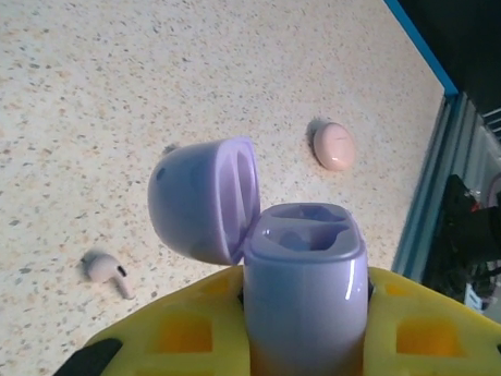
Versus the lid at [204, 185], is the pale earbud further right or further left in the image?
left
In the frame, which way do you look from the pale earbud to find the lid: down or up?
up
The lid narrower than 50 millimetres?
yes
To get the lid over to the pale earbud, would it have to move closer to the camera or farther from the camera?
farther
